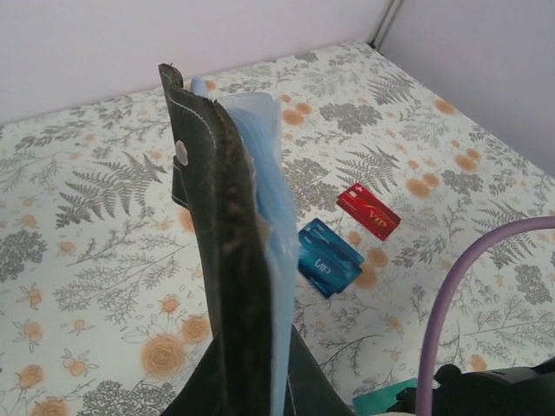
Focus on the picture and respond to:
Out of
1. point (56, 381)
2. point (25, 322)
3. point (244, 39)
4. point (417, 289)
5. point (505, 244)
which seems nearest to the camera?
point (56, 381)

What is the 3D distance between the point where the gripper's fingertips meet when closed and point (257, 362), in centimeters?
3.8

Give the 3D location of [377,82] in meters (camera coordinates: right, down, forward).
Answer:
(0.210, -0.265, 0.805)

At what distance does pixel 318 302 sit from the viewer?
443mm

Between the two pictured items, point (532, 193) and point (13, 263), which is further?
point (532, 193)

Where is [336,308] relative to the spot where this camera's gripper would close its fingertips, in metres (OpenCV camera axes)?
(0.072, 0.084, 0.350)

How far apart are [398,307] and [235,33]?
1.690 feet

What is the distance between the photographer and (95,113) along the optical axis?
539 millimetres

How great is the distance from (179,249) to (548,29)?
2.541 ft

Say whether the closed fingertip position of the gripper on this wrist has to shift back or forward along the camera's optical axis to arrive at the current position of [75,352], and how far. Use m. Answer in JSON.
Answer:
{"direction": "forward", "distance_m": 0.245}

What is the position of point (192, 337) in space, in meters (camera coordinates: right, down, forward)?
(-0.087, 0.133, 0.379)

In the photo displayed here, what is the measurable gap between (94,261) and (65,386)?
0.420 feet

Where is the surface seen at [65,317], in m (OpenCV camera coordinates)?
(-0.210, 0.109, 0.357)

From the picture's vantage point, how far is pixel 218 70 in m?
0.689

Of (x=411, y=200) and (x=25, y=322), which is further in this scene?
(x=411, y=200)

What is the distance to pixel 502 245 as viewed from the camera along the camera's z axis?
587mm

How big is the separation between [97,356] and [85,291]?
0.231 feet

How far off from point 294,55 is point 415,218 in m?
0.433

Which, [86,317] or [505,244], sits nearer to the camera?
[86,317]

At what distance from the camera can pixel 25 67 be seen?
0.453 m

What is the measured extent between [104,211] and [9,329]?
15.9 cm

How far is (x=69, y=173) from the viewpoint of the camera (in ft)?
1.518

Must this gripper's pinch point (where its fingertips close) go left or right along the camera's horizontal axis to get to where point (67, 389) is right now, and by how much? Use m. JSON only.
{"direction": "left", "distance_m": 0.183}

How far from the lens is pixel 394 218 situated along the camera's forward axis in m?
0.562

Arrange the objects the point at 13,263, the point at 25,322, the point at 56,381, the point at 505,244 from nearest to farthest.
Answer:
the point at 56,381
the point at 25,322
the point at 13,263
the point at 505,244

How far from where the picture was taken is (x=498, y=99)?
2.696 feet

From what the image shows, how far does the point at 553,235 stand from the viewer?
0.635 meters
